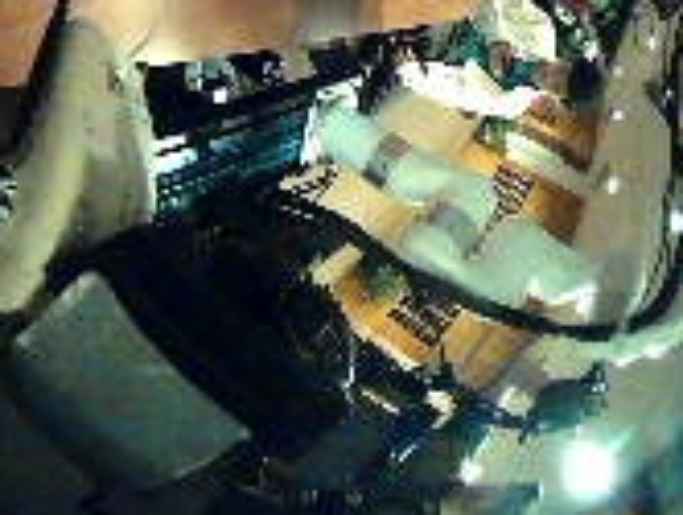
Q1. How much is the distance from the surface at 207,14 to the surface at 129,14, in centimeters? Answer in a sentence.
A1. Measured in 3D, the distance from the surface at 207,14 to the surface at 129,14 is 7.1 centimeters.

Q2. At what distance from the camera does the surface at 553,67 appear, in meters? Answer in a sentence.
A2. The z-distance from the camera to the surface at 553,67 is 0.952 meters.

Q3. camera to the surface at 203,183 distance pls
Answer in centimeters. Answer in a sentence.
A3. Along the camera's viewing axis, the surface at 203,183 is 44.0 centimeters out.

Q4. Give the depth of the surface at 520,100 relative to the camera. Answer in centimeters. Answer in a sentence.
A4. The range from the camera to the surface at 520,100 is 111.1 centimeters.

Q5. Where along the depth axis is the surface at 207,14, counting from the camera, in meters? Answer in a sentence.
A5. The surface at 207,14 appears at a camera distance of 0.189 meters.

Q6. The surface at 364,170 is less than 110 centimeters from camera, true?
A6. yes

